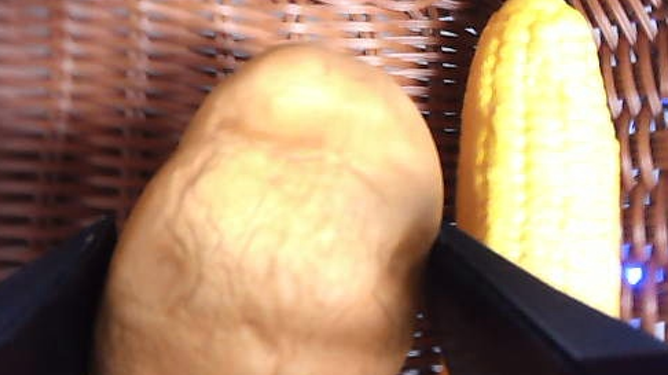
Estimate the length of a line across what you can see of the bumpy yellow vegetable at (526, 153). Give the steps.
Actual span ≈ 4.4 cm
Opposite edges: (461, 153), (617, 153)
Span in the image = 617 - 461 = 156 px
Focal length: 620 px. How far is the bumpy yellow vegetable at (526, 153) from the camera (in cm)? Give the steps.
Distance = focal length * actual span / span in the image = 620 * 4.4 / 156 = 17.5 cm
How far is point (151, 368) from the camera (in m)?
0.101
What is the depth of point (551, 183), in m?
0.174
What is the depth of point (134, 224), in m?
0.110
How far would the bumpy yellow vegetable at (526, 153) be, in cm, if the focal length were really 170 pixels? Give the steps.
Distance = focal length * actual span / span in the image = 170 * 4.4 / 156 = 4.8 cm
